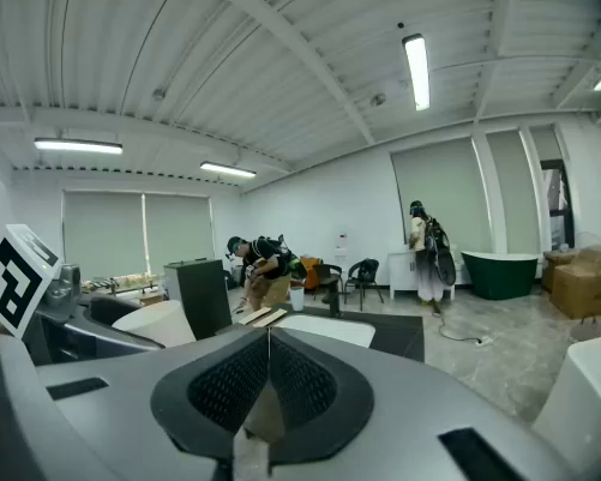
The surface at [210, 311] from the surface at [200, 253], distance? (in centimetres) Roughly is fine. 336
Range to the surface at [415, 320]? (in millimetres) 682
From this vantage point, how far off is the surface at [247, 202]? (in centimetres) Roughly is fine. 476
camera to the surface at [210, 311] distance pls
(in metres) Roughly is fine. 1.15
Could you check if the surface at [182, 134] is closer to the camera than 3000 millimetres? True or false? True
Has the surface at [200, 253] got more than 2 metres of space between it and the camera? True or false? True
